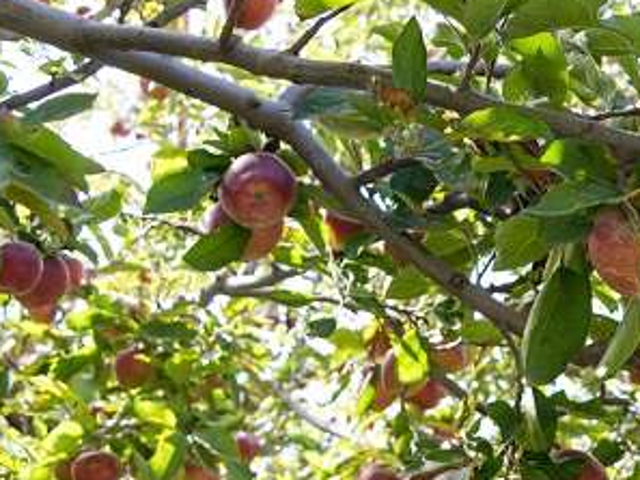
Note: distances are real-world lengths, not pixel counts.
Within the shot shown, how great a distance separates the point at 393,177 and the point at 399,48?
0.51m

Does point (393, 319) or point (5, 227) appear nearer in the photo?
point (5, 227)

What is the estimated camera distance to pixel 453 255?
6.67 feet

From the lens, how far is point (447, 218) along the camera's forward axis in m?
1.95

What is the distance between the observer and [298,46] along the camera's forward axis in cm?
164

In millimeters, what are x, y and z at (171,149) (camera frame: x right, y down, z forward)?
(-215, -132, 2093)

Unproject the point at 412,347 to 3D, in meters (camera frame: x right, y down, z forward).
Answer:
(0.16, 0.18, 2.37)

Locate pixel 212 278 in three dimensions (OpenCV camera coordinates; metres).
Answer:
(-0.29, 0.11, 3.82)

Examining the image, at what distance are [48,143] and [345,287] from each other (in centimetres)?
71

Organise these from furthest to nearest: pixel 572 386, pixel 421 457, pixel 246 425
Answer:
pixel 246 425 → pixel 572 386 → pixel 421 457

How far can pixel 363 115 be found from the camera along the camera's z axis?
171 centimetres

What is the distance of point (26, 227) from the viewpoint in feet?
8.05

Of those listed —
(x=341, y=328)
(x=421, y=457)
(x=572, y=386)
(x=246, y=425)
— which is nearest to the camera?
(x=421, y=457)

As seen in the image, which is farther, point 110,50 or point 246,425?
point 246,425

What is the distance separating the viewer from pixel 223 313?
351 centimetres

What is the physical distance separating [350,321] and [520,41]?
1217mm

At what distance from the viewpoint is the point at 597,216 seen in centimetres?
141

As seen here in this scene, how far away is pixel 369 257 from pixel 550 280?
0.69m

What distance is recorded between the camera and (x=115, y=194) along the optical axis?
83.8 inches

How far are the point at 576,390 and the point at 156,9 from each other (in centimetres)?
129

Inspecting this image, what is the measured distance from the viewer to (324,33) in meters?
4.82

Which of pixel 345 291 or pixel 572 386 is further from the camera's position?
pixel 572 386

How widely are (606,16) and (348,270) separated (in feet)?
3.12
